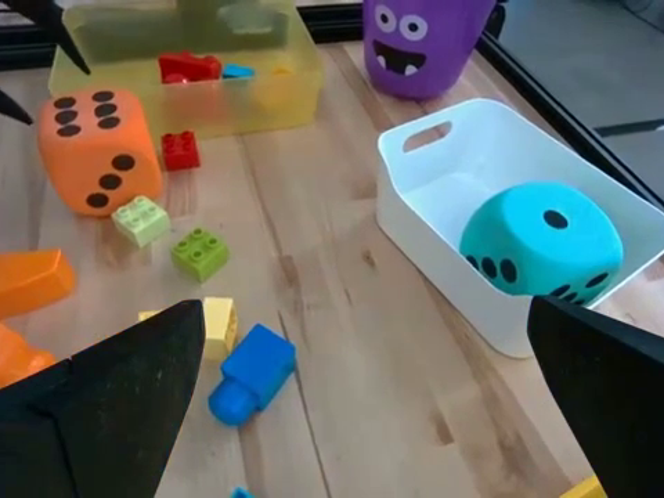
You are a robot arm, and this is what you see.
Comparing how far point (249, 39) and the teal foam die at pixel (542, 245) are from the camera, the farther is point (249, 39).
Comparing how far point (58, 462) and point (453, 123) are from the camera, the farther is point (453, 123).
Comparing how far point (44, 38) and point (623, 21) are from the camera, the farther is point (623, 21).
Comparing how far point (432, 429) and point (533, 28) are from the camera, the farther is point (533, 28).
